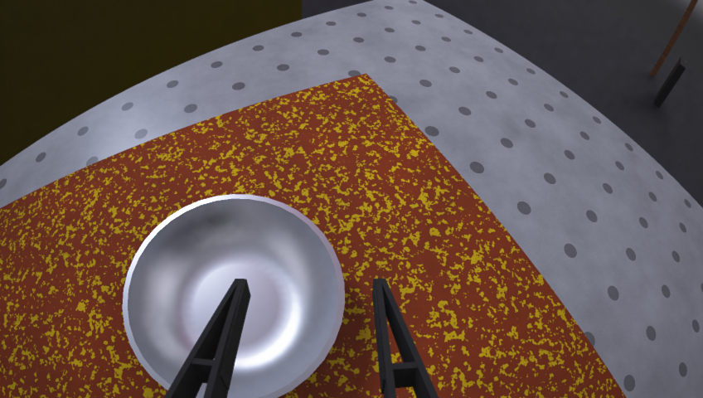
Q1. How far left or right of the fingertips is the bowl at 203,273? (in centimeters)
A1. 6.7 to the left

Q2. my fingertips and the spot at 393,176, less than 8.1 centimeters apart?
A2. no

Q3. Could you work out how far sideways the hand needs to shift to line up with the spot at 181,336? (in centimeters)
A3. 7.3 to the left

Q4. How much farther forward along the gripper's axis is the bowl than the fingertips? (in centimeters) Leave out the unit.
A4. 6.7

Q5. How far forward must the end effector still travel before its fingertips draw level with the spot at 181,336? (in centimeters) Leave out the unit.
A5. 3.2

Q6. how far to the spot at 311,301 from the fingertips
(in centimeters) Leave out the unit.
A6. 8.3

